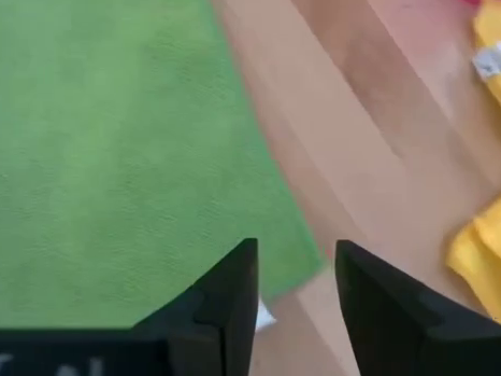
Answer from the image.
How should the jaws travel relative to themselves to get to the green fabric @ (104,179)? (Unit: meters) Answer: left: 0.090 m, up: 0.005 m and forward: 0.061 m
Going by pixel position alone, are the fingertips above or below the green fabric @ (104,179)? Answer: below
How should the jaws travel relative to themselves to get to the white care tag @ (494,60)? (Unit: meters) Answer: right: 0.132 m, up: 0.058 m and forward: 0.142 m
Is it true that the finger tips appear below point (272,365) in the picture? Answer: no
